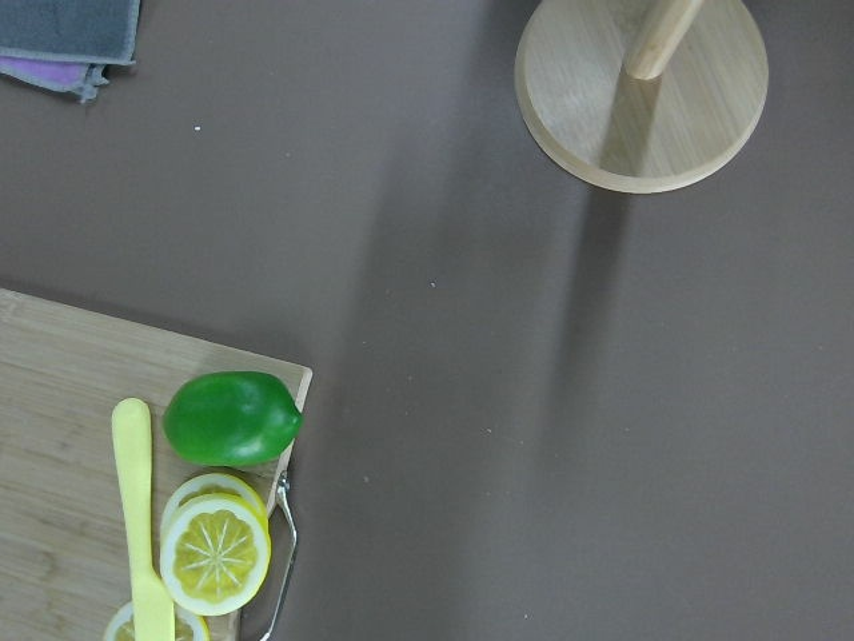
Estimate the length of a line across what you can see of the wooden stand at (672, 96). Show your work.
Real size ≈ 14.4 cm
Opposite edges: (518, 96), (765, 96)
Size in pixels = 765 − 518 = 247 px
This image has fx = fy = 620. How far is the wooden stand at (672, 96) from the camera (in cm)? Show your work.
Distance from the camera = focal length × real size ÷ size in pixels = 620 × 14.4 ÷ 247 = 36.1 cm
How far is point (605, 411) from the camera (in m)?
0.351
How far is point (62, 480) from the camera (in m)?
0.351
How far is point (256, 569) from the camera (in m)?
0.319
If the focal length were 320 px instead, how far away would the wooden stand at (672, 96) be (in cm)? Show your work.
Distance from the camera = focal length × real size ÷ size in pixels = 320 × 14.4 ÷ 247 = 18.7 cm
